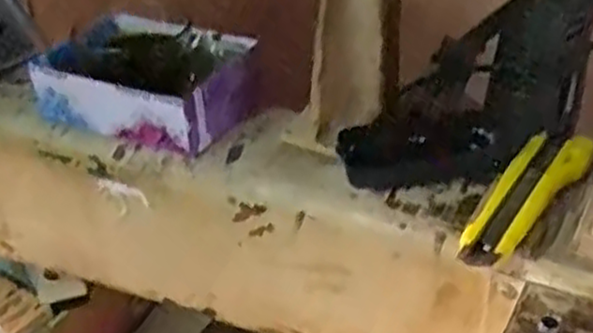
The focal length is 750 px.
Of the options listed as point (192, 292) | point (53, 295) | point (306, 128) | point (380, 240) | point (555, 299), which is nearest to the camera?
point (555, 299)

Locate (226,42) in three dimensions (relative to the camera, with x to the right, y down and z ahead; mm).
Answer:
(-51, -89, 547)

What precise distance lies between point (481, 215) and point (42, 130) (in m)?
0.327

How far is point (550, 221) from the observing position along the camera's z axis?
1.435ft

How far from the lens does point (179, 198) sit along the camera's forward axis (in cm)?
53.0

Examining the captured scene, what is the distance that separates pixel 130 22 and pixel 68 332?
509 mm

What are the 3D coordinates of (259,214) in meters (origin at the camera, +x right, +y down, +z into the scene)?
(-0.025, 0.032, 0.496)

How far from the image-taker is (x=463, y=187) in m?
0.473

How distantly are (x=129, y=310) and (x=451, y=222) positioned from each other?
0.680m

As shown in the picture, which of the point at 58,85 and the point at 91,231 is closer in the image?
the point at 58,85

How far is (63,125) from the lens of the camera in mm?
554

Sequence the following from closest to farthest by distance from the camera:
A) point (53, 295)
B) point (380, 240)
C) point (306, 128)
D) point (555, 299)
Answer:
1. point (555, 299)
2. point (380, 240)
3. point (306, 128)
4. point (53, 295)

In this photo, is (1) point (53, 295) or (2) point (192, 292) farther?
(1) point (53, 295)

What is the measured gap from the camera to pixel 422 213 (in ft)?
1.487

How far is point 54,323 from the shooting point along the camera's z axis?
93.4 cm

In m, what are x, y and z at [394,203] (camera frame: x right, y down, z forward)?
(0.061, 0.023, 0.466)

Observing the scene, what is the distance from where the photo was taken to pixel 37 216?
63.8cm

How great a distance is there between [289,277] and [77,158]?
7.14 inches

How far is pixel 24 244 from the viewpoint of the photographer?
2.204 ft

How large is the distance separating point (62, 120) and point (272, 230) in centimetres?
17.8

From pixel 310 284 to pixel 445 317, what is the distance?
0.098m

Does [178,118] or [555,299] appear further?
[178,118]

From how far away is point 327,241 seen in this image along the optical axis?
0.484 meters
